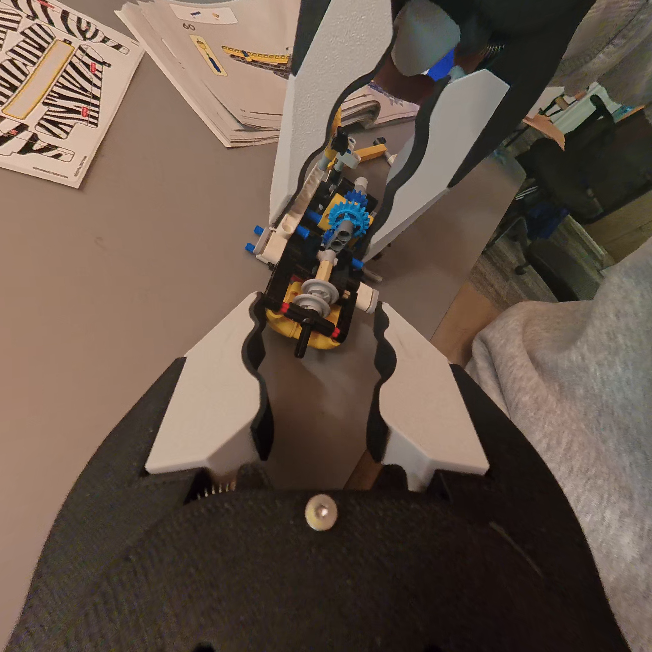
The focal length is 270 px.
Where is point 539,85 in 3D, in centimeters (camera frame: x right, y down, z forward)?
(8.7, -9.8, 11.1)

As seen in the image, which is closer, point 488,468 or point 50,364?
point 488,468

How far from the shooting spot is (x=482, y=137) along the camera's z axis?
0.120 meters

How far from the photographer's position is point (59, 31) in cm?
16.6

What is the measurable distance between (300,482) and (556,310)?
0.280 m

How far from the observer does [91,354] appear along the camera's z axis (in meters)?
0.114

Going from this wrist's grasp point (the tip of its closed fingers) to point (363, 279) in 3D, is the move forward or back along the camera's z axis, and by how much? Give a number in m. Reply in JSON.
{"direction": "forward", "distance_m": 0.053}

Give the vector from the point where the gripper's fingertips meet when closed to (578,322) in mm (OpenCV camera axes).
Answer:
(218, 11, 84)

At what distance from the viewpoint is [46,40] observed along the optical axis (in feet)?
0.523

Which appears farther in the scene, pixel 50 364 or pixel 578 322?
pixel 578 322

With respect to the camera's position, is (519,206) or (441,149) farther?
(519,206)

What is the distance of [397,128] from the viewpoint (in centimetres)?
34.0

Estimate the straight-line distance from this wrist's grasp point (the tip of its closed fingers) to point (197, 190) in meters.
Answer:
0.107

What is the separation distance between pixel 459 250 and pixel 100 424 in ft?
1.051

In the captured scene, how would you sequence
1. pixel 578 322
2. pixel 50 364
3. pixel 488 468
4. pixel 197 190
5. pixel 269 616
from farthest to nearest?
pixel 578 322 > pixel 197 190 > pixel 50 364 > pixel 488 468 > pixel 269 616

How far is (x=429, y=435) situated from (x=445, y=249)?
0.842ft

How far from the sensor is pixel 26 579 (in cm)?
8.5

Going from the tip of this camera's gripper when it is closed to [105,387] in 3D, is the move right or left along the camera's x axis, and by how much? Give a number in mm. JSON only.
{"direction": "left", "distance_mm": 90}

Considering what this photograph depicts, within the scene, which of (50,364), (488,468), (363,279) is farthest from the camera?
(363,279)

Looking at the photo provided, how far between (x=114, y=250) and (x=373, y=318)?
155 mm

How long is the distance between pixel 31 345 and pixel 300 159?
134 millimetres

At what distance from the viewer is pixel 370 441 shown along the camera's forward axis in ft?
0.265

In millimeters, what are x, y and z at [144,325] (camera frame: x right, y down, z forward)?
(-85, 0, 127)

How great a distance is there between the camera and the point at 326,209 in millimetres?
148

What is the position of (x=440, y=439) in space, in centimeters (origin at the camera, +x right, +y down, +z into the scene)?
(2.8, 2.8, 6.7)

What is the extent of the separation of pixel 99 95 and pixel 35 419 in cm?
18.5

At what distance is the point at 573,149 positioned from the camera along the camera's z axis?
178.8cm
